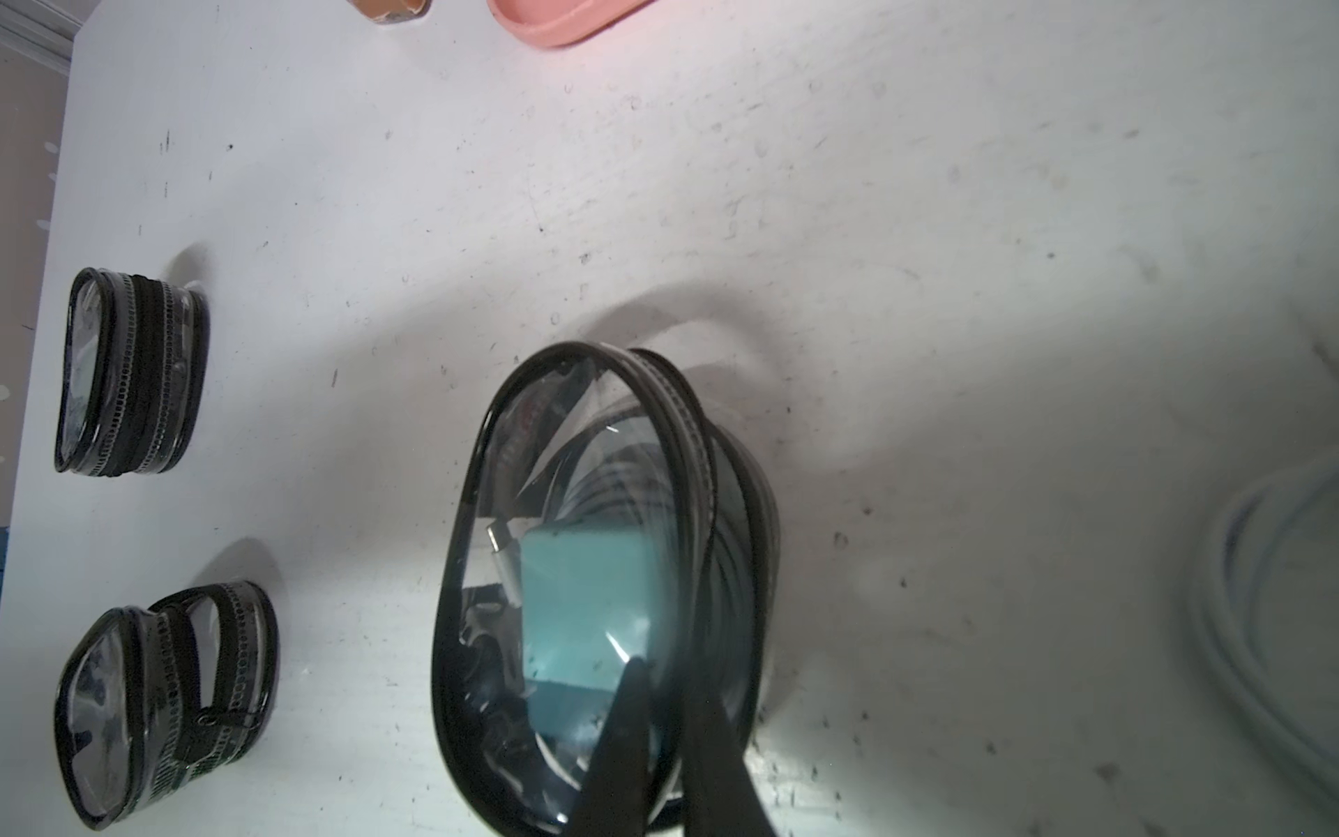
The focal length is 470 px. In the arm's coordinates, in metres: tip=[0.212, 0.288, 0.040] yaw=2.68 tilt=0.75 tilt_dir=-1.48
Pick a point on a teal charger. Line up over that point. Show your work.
Teal charger: pixel (586, 602)
Where the gripper would land: (668, 681)
Offset right in the image ~ -0.019 m
Offset up in the image ~ 0.013 m
Image right, in the arm's axes = (cos(yaw), sin(yaw)) = (cos(2.68), sin(2.68)) = (-0.895, 0.445)
Image up, in the arm's axes = (-sin(yaw), cos(yaw)) = (-0.445, -0.895)
Move = offset right * image right + offset up * image up = -0.019 * (-0.895, 0.445) + 0.013 * (-0.445, -0.895) = (0.011, -0.020) m
Goal = tip + move = (0.212, 0.288) + (0.011, -0.020) = (0.223, 0.268) m
Length of the move = sqrt(0.011**2 + (-0.020)**2) = 0.023 m
Already lined up (within 0.02 m)? 0.023 >= 0.02, so no
